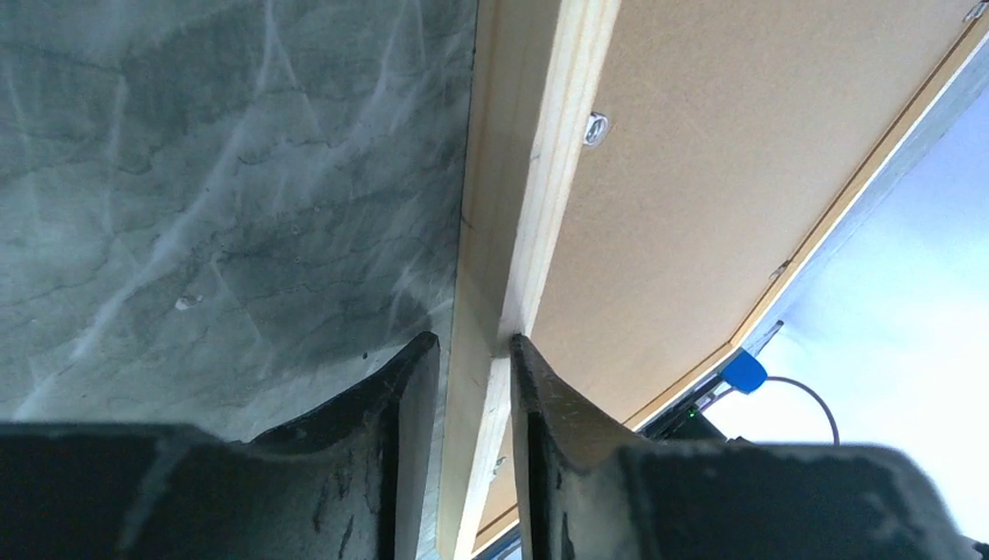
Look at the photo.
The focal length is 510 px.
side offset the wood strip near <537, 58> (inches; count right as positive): 0.5
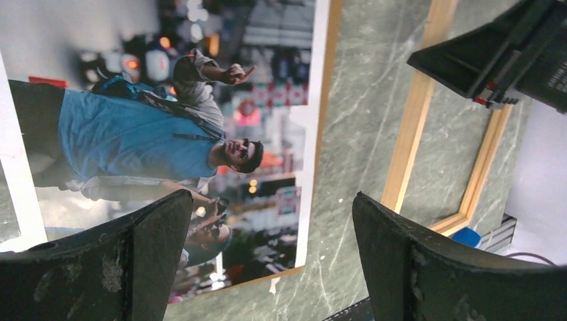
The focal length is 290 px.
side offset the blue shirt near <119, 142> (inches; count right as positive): -5.7
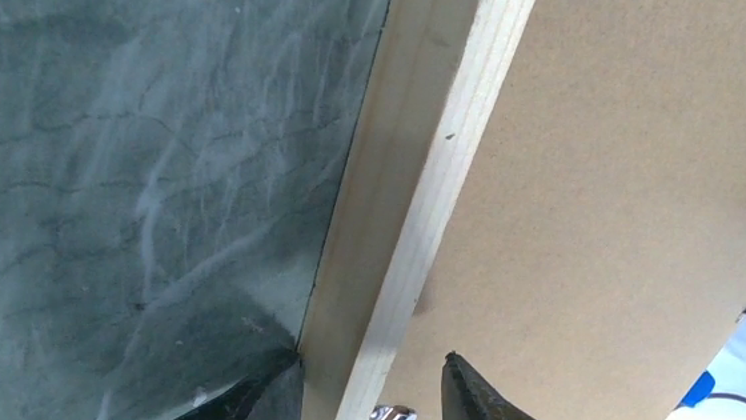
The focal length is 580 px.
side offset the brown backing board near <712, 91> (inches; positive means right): 4.1
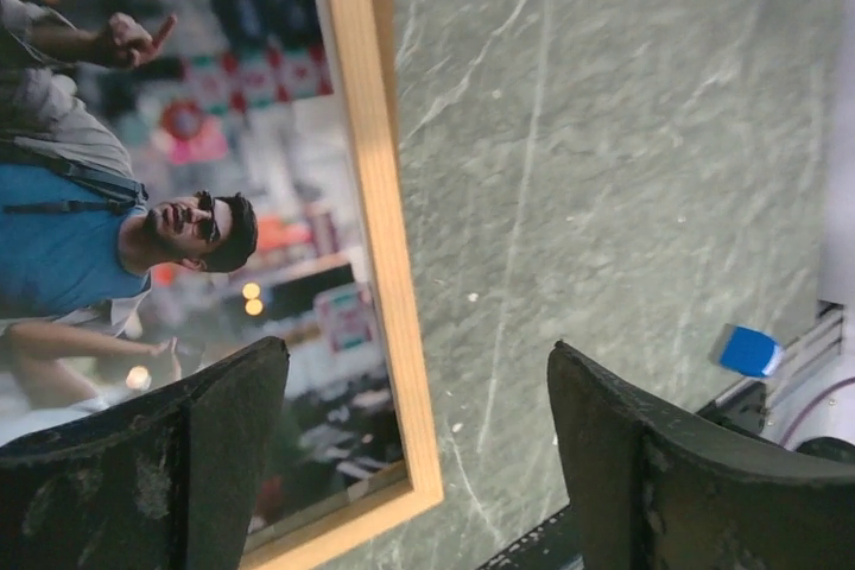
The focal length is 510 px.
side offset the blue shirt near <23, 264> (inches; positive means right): -6.7
